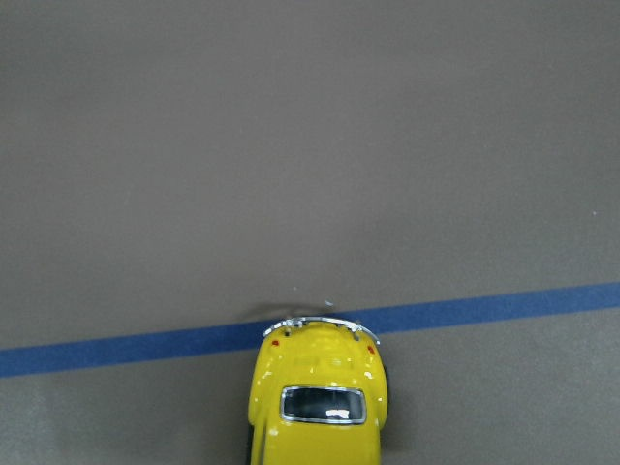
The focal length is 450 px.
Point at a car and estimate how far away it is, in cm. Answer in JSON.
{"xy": [317, 407], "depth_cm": 14.0}
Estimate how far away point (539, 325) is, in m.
0.186
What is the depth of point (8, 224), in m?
0.180
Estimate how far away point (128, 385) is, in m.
0.178
